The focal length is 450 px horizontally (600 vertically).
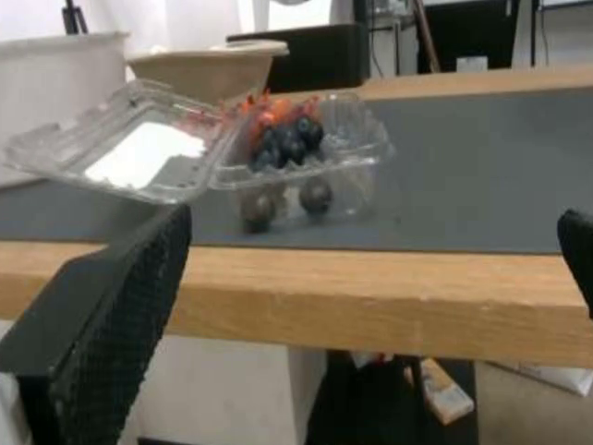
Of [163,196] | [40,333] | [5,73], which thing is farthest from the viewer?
[5,73]

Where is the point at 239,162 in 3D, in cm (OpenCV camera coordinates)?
(-3.6, -3.0, 29.4)

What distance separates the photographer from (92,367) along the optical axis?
0.252 feet

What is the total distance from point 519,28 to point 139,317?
2695mm

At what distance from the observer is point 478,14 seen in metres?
2.413

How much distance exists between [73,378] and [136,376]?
2.1 centimetres

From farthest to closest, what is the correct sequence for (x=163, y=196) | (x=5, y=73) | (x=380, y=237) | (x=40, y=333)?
(x=5, y=73)
(x=163, y=196)
(x=380, y=237)
(x=40, y=333)

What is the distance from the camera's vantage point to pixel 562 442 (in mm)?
1105

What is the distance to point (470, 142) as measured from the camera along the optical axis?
31.9cm

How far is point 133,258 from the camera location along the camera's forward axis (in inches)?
3.60

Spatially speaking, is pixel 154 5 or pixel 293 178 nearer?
pixel 293 178

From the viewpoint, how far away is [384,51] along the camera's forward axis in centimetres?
178.3

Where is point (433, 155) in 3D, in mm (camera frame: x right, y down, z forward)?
(95, -35, 300)

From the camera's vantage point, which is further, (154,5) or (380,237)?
(154,5)

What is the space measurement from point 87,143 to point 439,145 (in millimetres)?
238

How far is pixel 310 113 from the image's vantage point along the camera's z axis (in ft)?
1.256

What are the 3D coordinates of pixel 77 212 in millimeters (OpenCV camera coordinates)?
(-145, -5, 311)

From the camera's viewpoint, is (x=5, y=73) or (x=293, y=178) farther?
(x=5, y=73)

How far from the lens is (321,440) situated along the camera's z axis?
118.3cm

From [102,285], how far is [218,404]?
3.762 ft

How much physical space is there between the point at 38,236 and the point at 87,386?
236mm

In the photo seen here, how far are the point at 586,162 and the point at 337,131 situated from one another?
18.9 centimetres

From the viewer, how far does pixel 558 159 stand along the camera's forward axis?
0.265 m
